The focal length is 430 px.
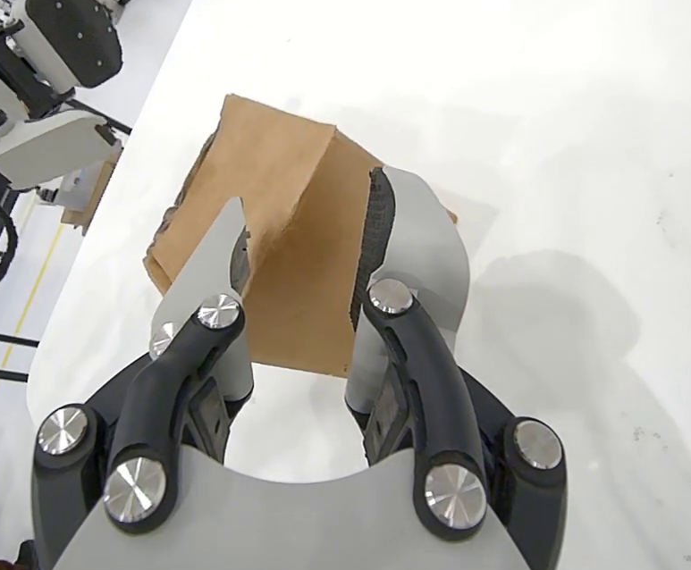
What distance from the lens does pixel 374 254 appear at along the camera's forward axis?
0.10m

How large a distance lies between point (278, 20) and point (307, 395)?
11.69 inches

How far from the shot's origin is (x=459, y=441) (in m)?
0.07

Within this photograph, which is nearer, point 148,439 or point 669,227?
point 148,439

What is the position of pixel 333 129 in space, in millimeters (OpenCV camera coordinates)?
(-5, -43, 117)

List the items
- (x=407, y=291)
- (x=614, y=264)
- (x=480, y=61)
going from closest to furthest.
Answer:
(x=407, y=291) → (x=614, y=264) → (x=480, y=61)

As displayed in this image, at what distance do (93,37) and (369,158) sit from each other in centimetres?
19.9

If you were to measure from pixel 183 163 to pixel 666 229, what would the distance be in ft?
1.16

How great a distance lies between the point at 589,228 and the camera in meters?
0.15

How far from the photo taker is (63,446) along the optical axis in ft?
0.23

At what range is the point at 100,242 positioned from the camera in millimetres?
452

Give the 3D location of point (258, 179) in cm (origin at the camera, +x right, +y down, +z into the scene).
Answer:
(-2.9, -3.2, 13.1)

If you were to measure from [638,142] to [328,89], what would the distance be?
7.04 inches

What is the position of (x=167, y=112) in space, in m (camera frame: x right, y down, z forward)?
(-0.200, -0.185, 0.437)

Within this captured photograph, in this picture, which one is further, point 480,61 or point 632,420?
point 480,61

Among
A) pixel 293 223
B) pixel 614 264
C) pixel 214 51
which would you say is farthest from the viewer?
pixel 214 51

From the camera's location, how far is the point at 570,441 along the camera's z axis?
13.9 centimetres

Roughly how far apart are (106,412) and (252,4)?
1.370ft

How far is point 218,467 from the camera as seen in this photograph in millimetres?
66

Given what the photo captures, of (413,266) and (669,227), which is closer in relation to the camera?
(413,266)

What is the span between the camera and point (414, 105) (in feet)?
0.69

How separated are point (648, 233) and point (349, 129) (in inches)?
6.12

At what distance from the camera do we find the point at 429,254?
0.09 metres
